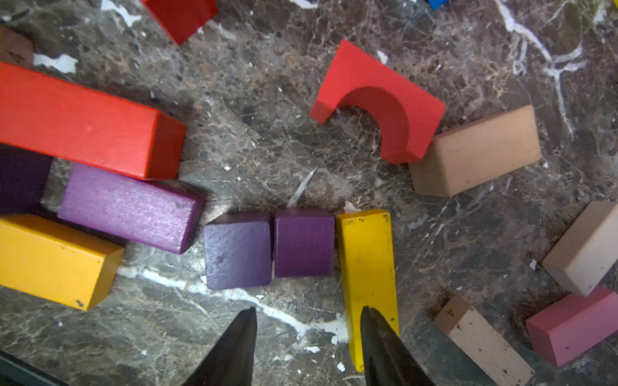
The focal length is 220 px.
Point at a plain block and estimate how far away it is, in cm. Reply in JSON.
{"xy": [475, 150], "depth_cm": 11.4}
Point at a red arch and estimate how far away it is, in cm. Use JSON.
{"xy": [378, 100], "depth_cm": 11.5}
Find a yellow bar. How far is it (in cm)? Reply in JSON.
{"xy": [368, 260], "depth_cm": 12.7}
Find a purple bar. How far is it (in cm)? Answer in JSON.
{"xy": [130, 206], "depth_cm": 10.6}
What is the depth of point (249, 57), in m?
0.121
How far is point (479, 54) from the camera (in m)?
0.139
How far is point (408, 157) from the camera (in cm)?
11.4
